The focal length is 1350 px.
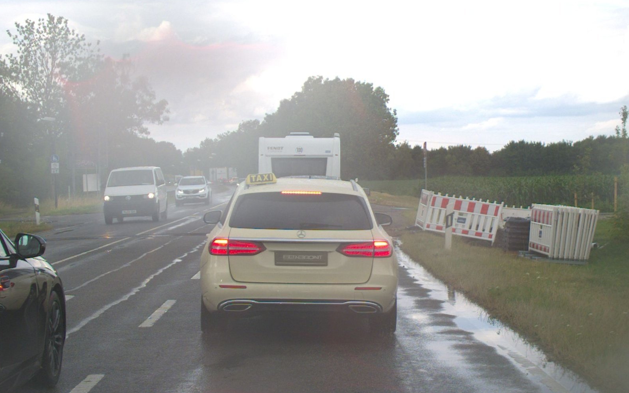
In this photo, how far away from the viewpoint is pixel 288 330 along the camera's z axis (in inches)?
464

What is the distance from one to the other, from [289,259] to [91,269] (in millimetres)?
10420

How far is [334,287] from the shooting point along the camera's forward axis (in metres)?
11.7

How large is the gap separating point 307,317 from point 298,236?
704mm

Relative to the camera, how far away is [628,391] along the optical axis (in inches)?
368

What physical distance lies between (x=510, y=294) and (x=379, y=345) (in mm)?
4141

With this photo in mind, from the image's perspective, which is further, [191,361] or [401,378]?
[191,361]

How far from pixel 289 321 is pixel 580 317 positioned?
118 inches

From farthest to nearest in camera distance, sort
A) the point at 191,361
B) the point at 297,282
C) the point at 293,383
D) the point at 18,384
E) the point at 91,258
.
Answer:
the point at 91,258 → the point at 297,282 → the point at 191,361 → the point at 293,383 → the point at 18,384

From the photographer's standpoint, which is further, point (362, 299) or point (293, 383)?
point (362, 299)

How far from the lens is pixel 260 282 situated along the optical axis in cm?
1172

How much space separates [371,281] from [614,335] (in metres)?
2.10

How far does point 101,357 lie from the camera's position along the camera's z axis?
1120cm

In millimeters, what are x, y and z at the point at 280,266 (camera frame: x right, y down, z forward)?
(-293, 604, 11733)

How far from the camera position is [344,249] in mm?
11776

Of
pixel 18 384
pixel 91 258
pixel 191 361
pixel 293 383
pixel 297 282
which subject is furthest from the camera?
pixel 91 258

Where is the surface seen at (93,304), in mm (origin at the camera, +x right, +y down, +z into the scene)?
(-2572, 1248, 15703)

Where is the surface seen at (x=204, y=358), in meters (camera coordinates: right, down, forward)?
(-0.93, 1.36, 11.44)

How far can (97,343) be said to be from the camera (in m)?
12.2

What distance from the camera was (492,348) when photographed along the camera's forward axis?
12040 millimetres

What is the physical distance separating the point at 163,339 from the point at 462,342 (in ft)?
8.78

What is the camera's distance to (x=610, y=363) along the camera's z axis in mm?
10275

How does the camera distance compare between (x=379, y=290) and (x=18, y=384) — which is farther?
(x=379, y=290)
